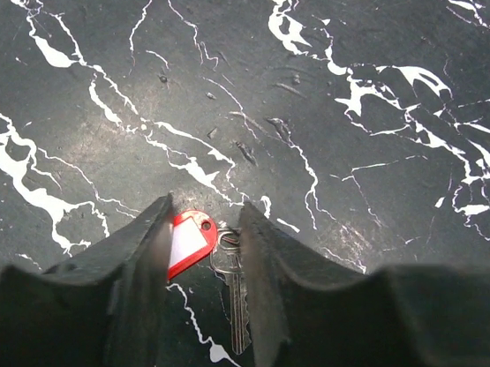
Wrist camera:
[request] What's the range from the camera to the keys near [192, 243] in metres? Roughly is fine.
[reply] Somewhere near 0.15 metres.
